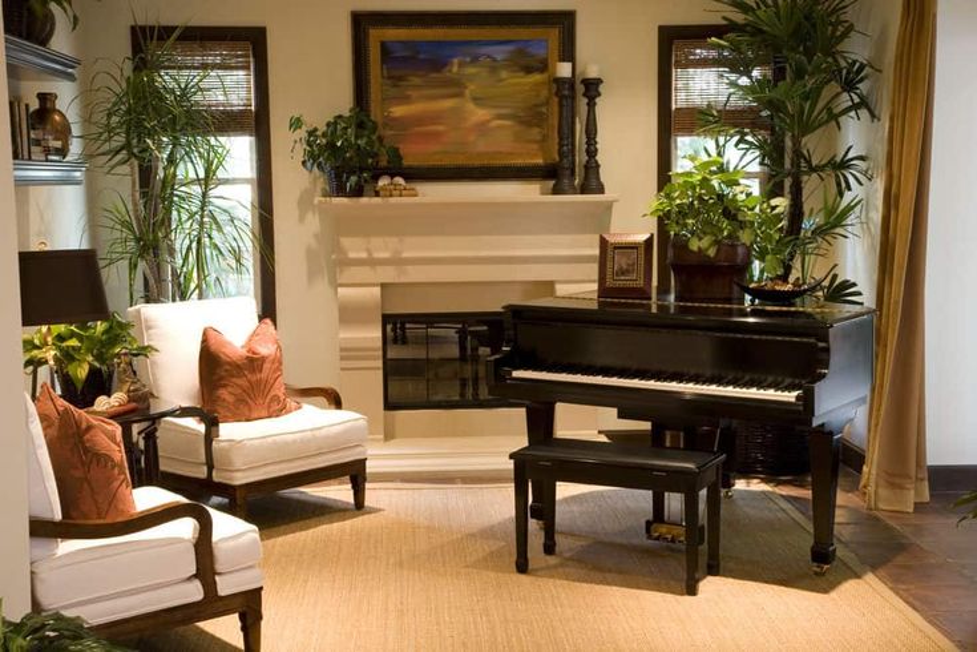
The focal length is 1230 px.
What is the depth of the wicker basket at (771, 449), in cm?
629.7
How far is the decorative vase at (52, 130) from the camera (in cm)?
508.2
